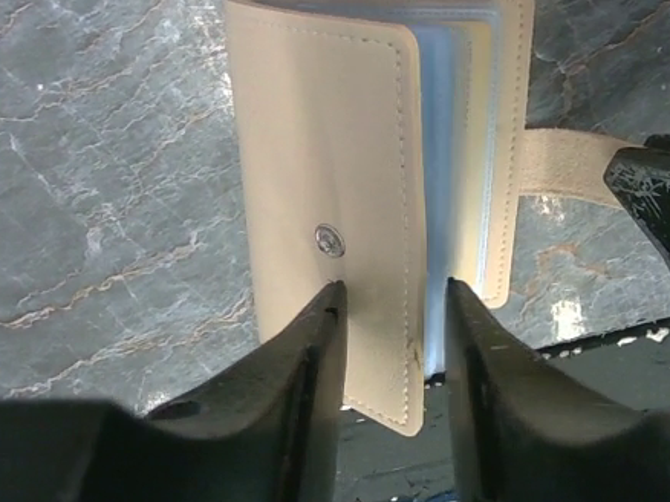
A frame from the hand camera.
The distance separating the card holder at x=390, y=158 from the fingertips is 4 cm.
